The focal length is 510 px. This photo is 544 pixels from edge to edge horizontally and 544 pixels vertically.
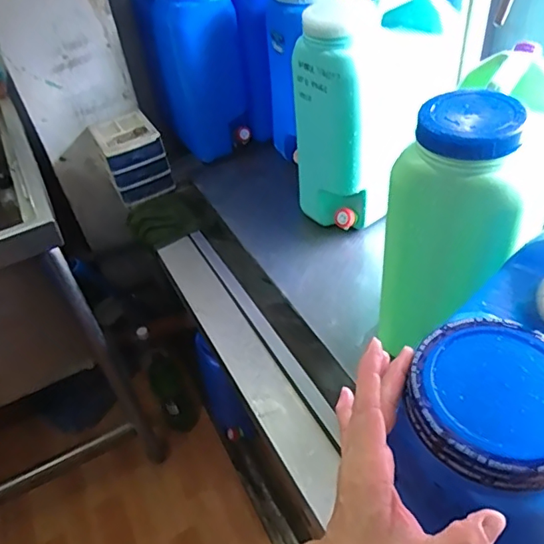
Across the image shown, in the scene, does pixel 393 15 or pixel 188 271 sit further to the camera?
pixel 188 271

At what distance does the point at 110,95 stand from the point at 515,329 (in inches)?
47.42

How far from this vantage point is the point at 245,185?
51.33 inches

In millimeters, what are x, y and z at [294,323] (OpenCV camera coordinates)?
(46, 105, 1042)

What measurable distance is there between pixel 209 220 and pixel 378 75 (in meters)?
0.531

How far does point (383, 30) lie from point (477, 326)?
29.76 inches

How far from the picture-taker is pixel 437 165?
59.5 cm

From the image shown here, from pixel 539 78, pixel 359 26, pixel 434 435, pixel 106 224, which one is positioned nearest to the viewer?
pixel 434 435

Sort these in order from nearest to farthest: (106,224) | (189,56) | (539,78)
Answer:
(539,78) → (189,56) → (106,224)

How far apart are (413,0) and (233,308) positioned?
0.674m

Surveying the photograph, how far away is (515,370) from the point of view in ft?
1.170

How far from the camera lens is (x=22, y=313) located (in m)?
0.966

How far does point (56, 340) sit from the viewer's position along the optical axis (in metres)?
1.052

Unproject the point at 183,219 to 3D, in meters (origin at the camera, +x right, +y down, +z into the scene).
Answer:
(-0.218, -0.130, 1.250)

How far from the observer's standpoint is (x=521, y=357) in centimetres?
36.2

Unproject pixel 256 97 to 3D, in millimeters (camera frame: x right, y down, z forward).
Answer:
(-41, -458, 1335)

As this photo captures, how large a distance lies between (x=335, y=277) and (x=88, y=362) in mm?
572

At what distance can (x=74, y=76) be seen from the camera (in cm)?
124.2

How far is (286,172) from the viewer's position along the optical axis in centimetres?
130.7

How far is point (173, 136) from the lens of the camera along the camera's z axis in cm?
136.2

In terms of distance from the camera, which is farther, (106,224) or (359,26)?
(106,224)

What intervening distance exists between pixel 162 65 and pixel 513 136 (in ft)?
3.097

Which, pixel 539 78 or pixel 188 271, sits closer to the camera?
pixel 539 78
